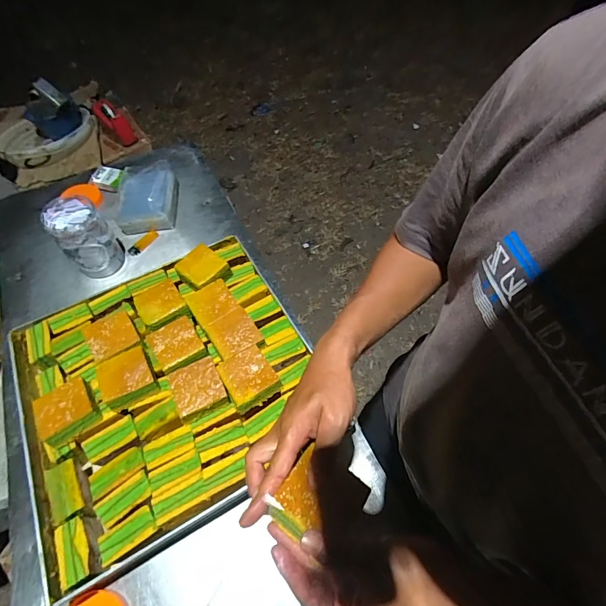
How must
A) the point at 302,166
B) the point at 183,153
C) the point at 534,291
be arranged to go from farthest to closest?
the point at 302,166 → the point at 183,153 → the point at 534,291

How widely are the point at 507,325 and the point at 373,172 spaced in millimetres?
2013

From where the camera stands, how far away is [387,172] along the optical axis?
208.7 centimetres

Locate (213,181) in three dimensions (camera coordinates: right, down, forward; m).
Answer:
(-0.235, -0.320, 0.966)

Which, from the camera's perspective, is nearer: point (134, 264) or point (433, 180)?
point (433, 180)

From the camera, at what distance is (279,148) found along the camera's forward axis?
2.33 meters

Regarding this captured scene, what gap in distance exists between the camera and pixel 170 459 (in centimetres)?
52.5

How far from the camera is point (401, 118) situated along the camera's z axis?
227.9 centimetres

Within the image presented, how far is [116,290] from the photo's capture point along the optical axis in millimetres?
697

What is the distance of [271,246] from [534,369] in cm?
172.1

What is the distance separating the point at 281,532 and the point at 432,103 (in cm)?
266.4

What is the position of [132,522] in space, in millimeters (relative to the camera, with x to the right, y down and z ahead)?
(-224, 289, 482)

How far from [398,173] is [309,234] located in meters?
0.65

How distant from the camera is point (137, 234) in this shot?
0.88m

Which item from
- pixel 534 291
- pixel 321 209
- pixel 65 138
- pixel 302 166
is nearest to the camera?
pixel 534 291

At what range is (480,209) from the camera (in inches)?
10.97

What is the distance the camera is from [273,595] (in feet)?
1.61

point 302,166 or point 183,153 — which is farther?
point 302,166

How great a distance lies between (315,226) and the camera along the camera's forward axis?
1937mm

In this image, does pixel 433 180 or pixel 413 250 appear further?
pixel 413 250

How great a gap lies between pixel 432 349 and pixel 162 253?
670 millimetres

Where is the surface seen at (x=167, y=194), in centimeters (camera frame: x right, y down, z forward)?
(-32.9, -26.3, 88.9)

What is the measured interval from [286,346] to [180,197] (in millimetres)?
545
